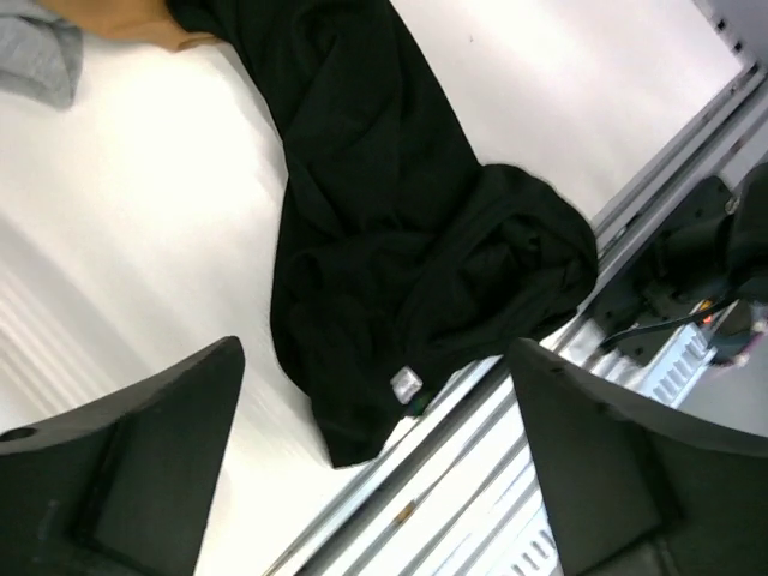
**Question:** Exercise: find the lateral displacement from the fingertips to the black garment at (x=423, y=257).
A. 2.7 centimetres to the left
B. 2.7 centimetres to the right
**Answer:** B

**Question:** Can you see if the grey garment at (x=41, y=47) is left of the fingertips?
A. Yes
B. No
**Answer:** A

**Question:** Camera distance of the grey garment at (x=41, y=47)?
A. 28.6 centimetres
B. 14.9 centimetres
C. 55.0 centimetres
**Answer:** A

